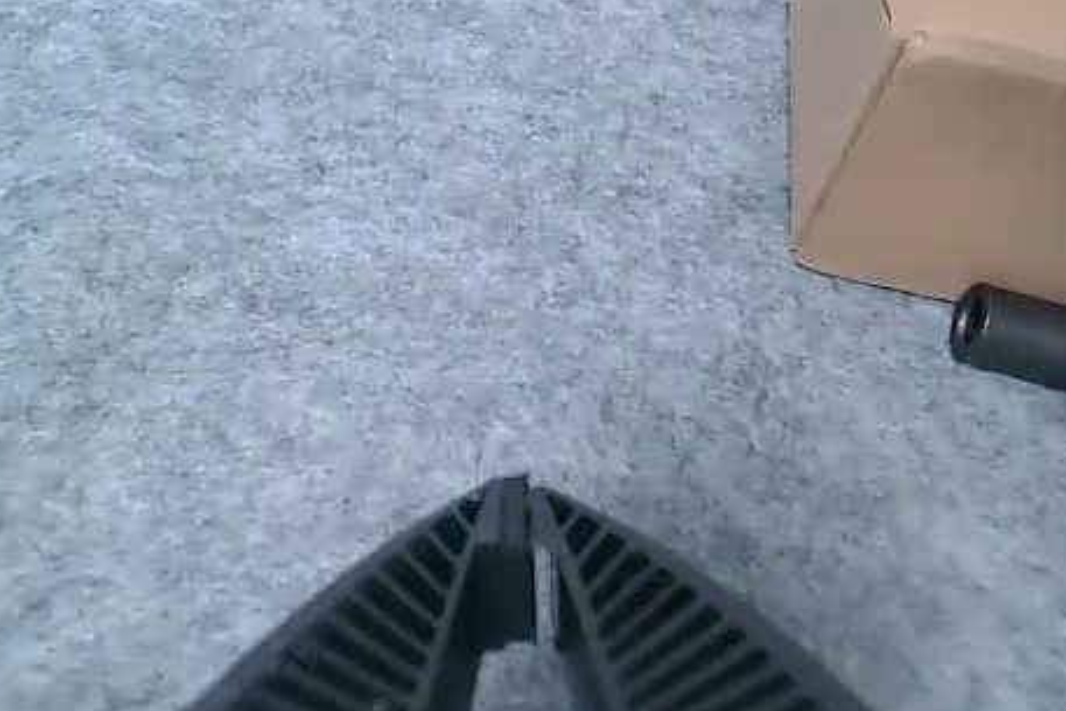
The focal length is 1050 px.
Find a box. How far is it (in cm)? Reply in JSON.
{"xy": [1064, 117], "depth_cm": 20.1}
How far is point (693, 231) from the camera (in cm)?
24.7
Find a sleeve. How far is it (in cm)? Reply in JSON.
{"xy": [1041, 339], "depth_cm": 22.8}
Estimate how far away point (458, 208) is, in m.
0.24
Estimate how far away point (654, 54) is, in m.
0.28
